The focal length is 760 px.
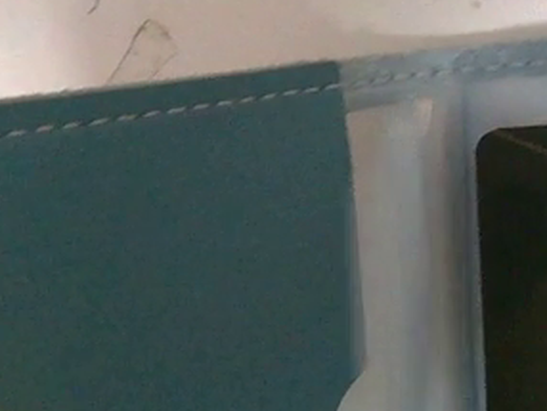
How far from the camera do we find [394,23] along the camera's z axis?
0.348 feet

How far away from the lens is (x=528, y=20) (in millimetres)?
100

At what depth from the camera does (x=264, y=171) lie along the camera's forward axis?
0.090m

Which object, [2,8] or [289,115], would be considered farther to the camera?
[2,8]

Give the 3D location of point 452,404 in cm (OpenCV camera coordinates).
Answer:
(2.4, 2.7, 10.3)

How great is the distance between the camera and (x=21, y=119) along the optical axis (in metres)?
0.077

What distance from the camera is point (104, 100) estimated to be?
8.0 centimetres

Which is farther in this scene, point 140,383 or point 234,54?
point 234,54

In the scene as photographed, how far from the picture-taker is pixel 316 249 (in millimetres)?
94

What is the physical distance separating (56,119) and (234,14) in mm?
43

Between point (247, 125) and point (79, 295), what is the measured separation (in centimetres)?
2.7

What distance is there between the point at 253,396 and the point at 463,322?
0.030 m

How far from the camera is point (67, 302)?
8.1 cm

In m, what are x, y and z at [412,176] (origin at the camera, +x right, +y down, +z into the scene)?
(0.018, -0.004, 0.098)

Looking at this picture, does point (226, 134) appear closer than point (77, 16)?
Yes

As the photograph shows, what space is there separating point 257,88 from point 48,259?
3.1 cm

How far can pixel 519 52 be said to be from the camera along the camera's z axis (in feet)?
0.328

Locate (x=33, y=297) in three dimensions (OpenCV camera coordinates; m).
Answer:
(-0.026, 0.010, 0.079)

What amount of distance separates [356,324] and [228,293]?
19mm

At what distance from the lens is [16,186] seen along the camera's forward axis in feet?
0.254
